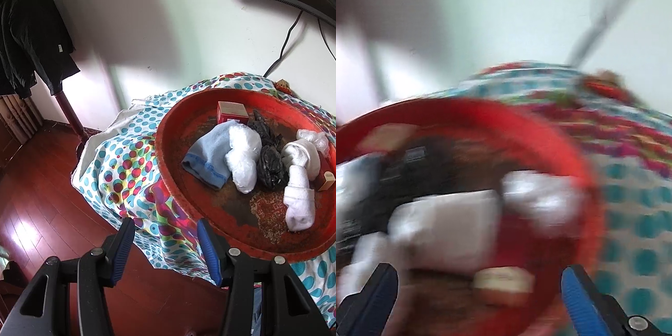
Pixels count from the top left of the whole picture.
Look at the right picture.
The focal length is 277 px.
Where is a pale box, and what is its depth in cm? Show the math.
Pixel: (502, 281)
Edges: (473, 286), (532, 286)
Apparent size = 532 - 473 = 59 px
Actual size ≈ 3.8 cm
Distance = focal length · actual size / apparent size = 277 · 3.8 / 59 = 17.8 cm
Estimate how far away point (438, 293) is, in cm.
19.9
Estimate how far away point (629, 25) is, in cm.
30.6
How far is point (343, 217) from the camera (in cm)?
20.9
